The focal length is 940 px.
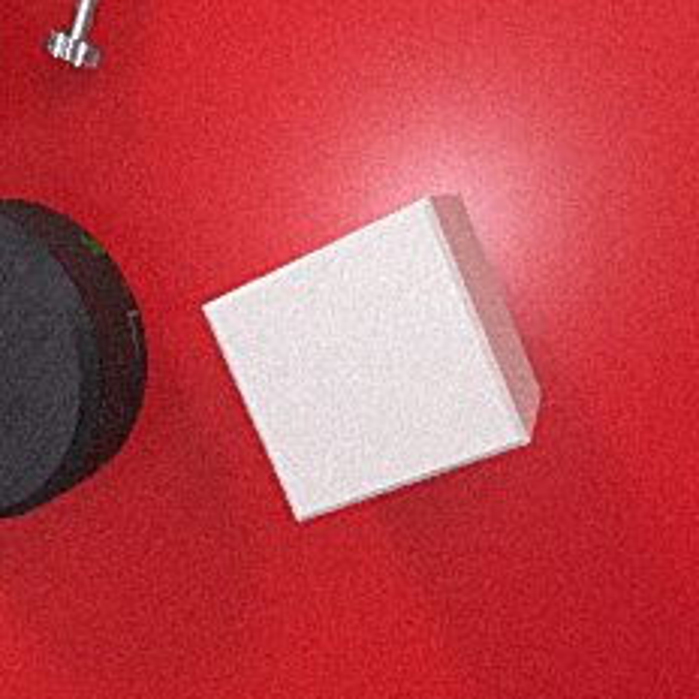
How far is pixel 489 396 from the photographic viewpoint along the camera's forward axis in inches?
7.37

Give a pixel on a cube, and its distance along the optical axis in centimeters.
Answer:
(378, 360), 19.1 centimeters

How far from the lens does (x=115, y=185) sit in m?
0.25

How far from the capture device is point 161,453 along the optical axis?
261mm

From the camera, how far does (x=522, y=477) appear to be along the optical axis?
24.0 centimetres

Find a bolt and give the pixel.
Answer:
(88, 4)

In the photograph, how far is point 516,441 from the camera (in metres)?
0.19
